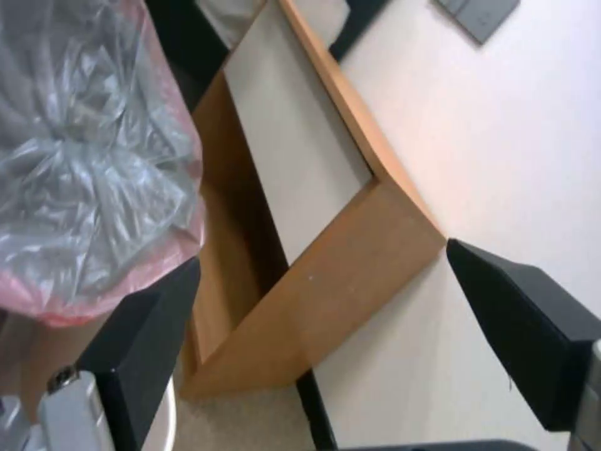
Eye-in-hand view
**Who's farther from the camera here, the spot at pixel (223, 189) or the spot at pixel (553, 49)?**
The spot at pixel (223, 189) sits farther back.

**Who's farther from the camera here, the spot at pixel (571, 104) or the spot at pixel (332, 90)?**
The spot at pixel (571, 104) sits farther back.

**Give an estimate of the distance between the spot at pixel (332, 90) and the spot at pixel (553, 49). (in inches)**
~18 in

